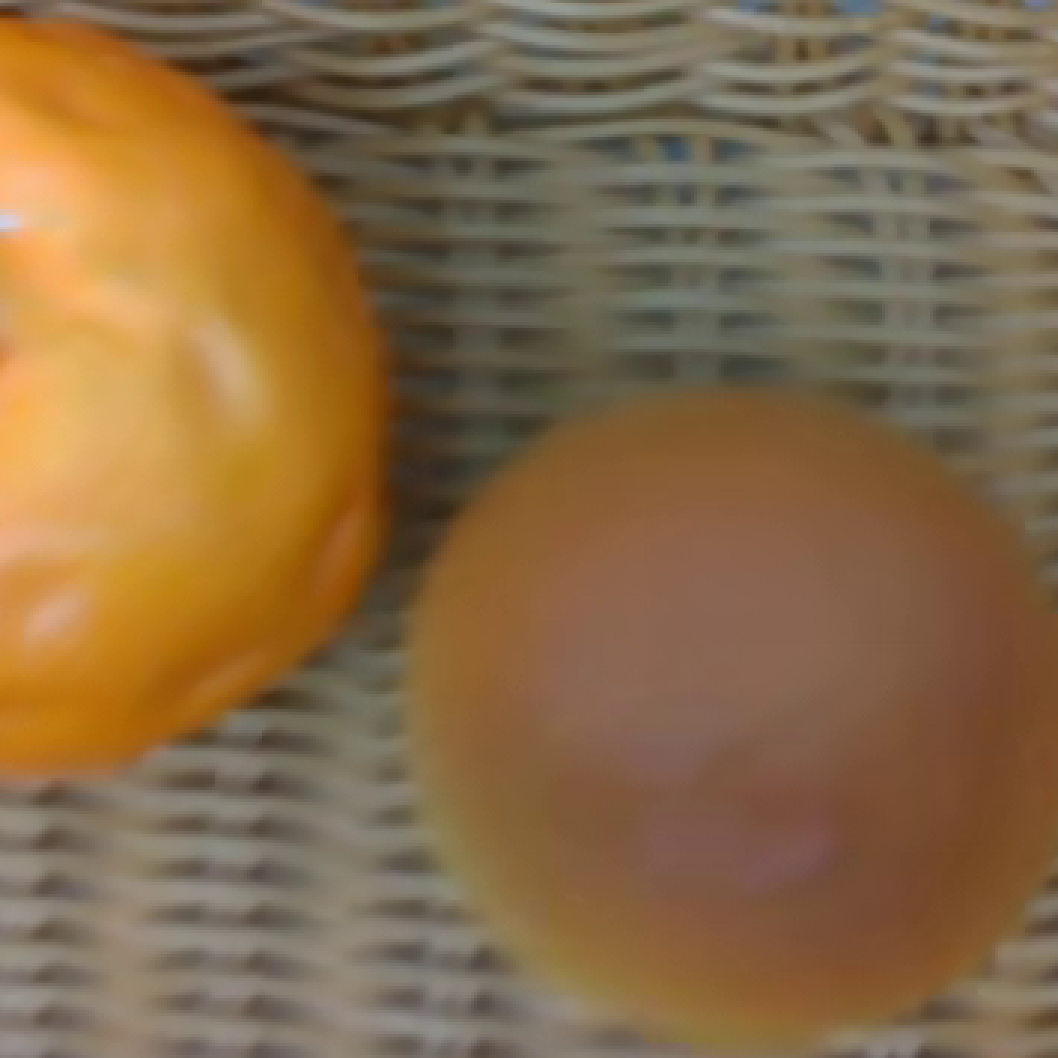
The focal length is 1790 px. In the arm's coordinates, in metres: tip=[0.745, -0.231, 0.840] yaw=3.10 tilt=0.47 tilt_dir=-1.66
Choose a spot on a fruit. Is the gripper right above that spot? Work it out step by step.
Fruit: at (7, 388)
Going straight down, the gripper lands at: (581, 848)
Gap right in the image ≈ -0.051 m
Gap up in the image ≈ 0.043 m
Image right, in the arm's axes = (cos(yaw), sin(yaw)) = (cos(3.10), sin(3.10)) = (-0.999, 0.042)
Image up, in the arm's axes = (-sin(yaw), cos(yaw)) = (-0.042, -0.999)
Move = gap right × image right + gap up × image up = -0.051 × (-0.999, 0.042) + 0.043 × (-0.042, -0.999) = (0.049, -0.045) m
New position = tip + move = (0.745, -0.231) + (0.049, -0.045) = (0.794, -0.276) m
Distance to move = √(0.049² + (-0.045)²) = 0.067 m
Lined up (within 0.02 m)? 0.067 ≥ 0.02, so no
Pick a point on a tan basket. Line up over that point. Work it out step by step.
Tan basket: at (1035, 105)
Going straight down, the gripper lands at: (581, 848)
Gap right in the image ≈ 0.058 m
Gap up in the image ≈ 0.083 m
Image right, in the arm's axes = (cos(yaw), sin(yaw)) = (cos(3.10), sin(3.10)) = (-0.999, 0.042)
Image up, in the arm's axes = (-sin(yaw), cos(yaw)) = (-0.042, -0.999)
Move = gap right × image right + gap up × image up = 0.058 × (-0.999, 0.042) + 0.083 × (-0.042, -0.999) = (-0.061, -0.080) m
New position = tip + move = (0.745, -0.231) + (-0.061, -0.080) = (0.684, -0.311) m
Distance to move = √((-0.061)² + (-0.080)²) = 0.101 m
Already lined up (within 0.02 m)? 0.101 ≥ 0.02, so no
